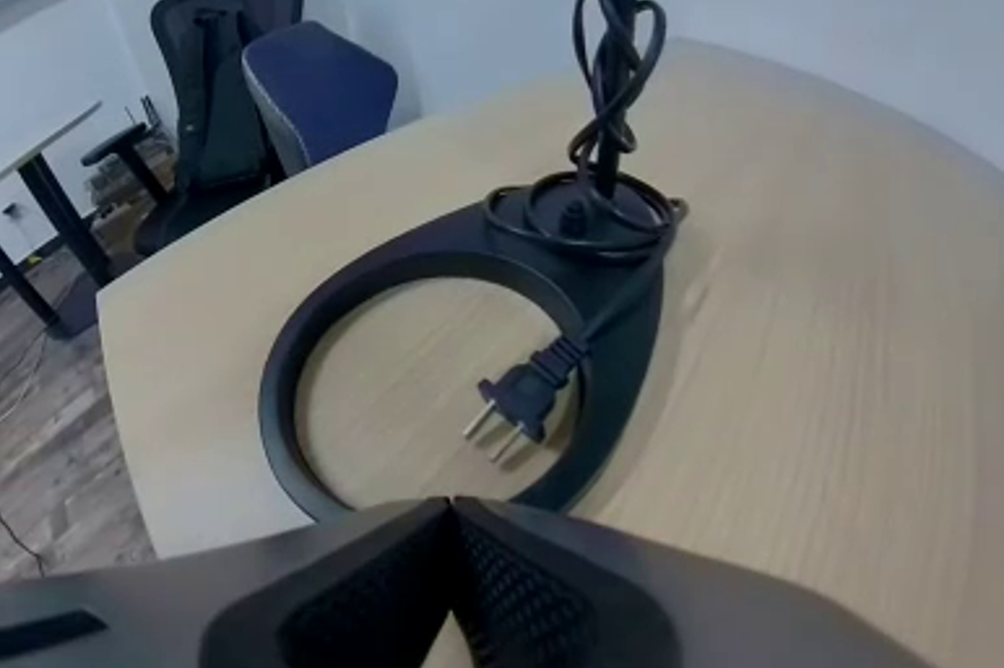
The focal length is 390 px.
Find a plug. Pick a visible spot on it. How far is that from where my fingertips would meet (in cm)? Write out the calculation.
Where the fingertips would meet: at (435, 496), depth ≈ 10.7 cm
Plug: at (524, 396), depth ≈ 13.6 cm
Ahead = object depth − fingertip depth = 13.6 − 10.7 = 2.9 cm
Right of the fingertips ≈ 3.0 cm
Down from the fingertips ≈ -2.3 cm
Straight-line distance = √(ahead² + right² + down²) = √(2.9² + 3.0² + (-2.3)²) = 4.8 cm
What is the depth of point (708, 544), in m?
0.108
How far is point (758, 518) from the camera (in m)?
0.110
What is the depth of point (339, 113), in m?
0.735
